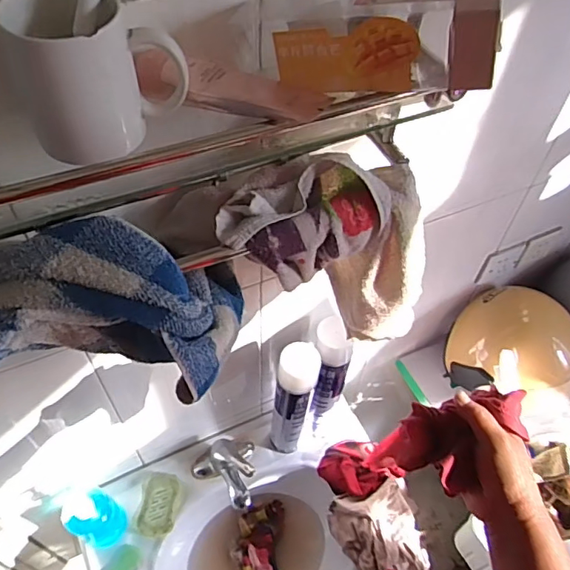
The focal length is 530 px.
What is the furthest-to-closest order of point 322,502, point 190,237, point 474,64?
point 322,502 → point 190,237 → point 474,64

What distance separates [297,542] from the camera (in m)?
1.046

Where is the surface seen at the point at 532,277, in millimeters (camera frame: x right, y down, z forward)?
(521, -16, 1108)

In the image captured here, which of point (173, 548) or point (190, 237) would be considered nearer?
point (190, 237)

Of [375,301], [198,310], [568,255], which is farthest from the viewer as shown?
[568,255]

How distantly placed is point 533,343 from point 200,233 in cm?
75.1

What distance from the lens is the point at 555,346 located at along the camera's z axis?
1.011m

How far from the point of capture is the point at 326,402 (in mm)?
936

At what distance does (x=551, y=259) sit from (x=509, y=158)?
36.5 centimetres

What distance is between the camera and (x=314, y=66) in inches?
15.94

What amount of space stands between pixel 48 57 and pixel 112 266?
15.3 cm

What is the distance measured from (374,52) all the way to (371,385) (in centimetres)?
95.5

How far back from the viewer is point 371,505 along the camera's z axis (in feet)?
3.083

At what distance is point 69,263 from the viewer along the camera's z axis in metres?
0.408

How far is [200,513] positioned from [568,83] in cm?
89.7

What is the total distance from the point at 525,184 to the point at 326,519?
713 millimetres

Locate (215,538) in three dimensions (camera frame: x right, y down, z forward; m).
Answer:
(-0.132, 0.484, 1.005)

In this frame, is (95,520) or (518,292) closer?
(95,520)

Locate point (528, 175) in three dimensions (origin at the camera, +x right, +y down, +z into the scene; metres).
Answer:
(0.403, -0.181, 0.872)

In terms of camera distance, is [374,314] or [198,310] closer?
[198,310]

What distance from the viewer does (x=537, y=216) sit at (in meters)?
0.972

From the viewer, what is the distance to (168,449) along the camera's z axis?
0.995 meters

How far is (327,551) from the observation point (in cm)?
101.7
